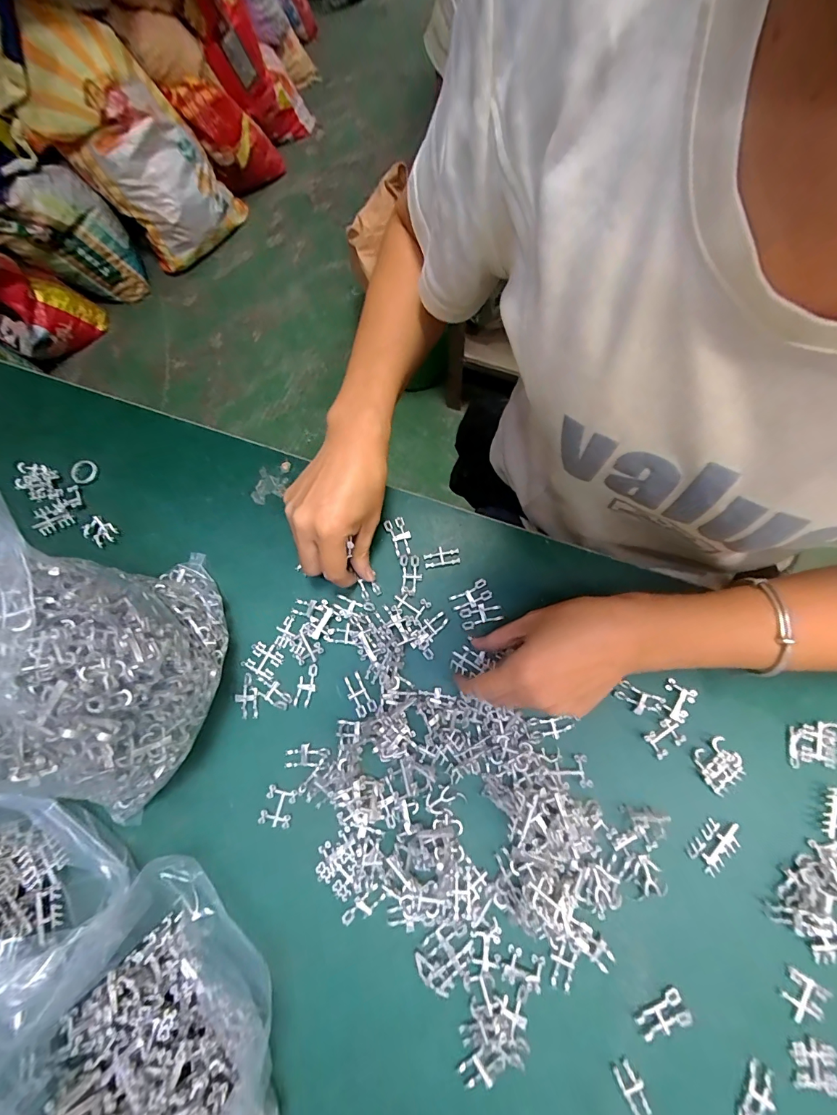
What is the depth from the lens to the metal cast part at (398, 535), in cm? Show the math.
Edges: (392, 519), (408, 555)
True span across the view ≈ 3.4 cm
Apparent span = √((408 − 392)² + (555 − 519)²) = 39 px
Focal length ≈ 420 px
Distance = focal length × true span / apparent span = 420 × 3.4 / 39 = 36.6 cm
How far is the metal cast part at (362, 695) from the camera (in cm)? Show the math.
Edges: (350, 675), (367, 717)
True span across the view ≈ 3.4 cm
Apparent span = √((367 − 350)² + (717 − 675)²) = 45 px
Distance = focal length × true span / apparent span = 420 × 3.4 / 45 = 31.7 cm
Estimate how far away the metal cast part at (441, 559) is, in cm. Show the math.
Edges: (422, 560), (459, 554)
True span across the view ≈ 3.1 cm
Apparent span = √((459 − 422)² + (560 − 554)²) = 37 px
Distance = focal length × true span / apparent span = 420 × 3.1 / 37 = 35.2 cm
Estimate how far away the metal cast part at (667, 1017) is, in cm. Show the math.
Edges: (637, 1030), (684, 1004)
True span across the view ≈ 3.5 cm
Apparent span = √((684 − 637)² + (1030 − 1004)²) = 54 px
Distance = focal length × true span / apparent span = 420 × 3.5 / 54 = 27.2 cm
